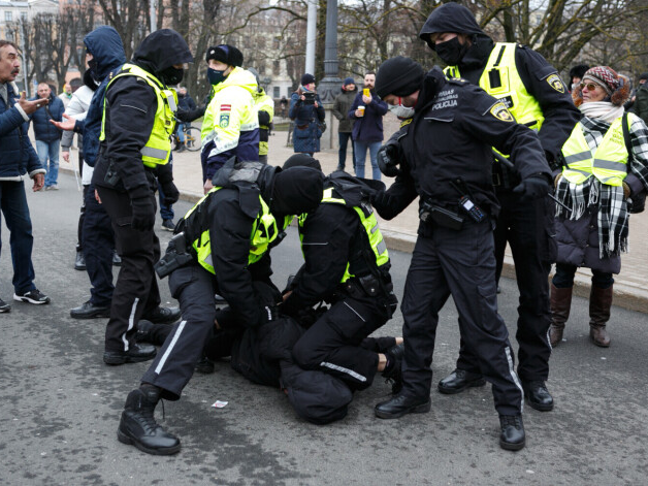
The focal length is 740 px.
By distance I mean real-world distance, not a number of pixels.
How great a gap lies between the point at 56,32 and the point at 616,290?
67.5 metres

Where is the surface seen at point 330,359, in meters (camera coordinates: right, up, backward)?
(0.04, -0.62, -3.91)

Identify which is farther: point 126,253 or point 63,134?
point 63,134

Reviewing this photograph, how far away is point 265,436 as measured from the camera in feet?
11.7

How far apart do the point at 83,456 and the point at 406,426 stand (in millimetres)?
1557

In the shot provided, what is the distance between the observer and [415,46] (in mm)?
20396

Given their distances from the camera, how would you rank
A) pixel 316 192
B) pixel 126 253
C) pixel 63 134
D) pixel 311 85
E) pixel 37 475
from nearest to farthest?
pixel 37 475 < pixel 316 192 < pixel 126 253 < pixel 63 134 < pixel 311 85

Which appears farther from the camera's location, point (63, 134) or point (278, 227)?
point (63, 134)

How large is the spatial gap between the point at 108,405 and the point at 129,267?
990 mm

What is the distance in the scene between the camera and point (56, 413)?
12.4 feet

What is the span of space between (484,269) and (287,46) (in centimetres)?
2142

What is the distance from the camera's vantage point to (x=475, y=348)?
3628mm

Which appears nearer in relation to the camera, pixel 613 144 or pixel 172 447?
pixel 172 447

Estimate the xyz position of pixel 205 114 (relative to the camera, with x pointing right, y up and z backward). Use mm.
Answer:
(-973, 1062, -6078)

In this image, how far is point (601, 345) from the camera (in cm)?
505

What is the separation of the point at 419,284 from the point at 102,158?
88.9 inches

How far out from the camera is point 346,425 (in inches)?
147

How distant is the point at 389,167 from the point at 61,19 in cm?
6064

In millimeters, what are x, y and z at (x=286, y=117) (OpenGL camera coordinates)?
(-1893, 6331, -37102)

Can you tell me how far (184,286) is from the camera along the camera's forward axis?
12.6 ft

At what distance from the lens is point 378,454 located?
342 cm

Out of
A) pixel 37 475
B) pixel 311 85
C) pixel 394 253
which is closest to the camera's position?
pixel 37 475

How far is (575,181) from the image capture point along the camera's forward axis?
4973 mm
